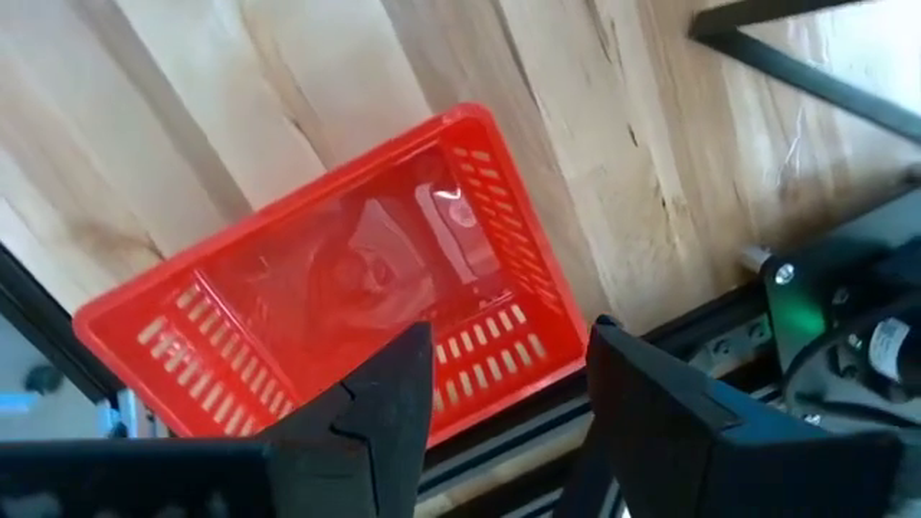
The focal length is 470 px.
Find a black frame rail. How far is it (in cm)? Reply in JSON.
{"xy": [808, 75], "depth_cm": 22.7}
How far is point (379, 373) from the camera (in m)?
0.08
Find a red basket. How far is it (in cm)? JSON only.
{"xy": [346, 317], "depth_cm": 22.9}
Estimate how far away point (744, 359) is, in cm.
26.6
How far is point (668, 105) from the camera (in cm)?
22.1
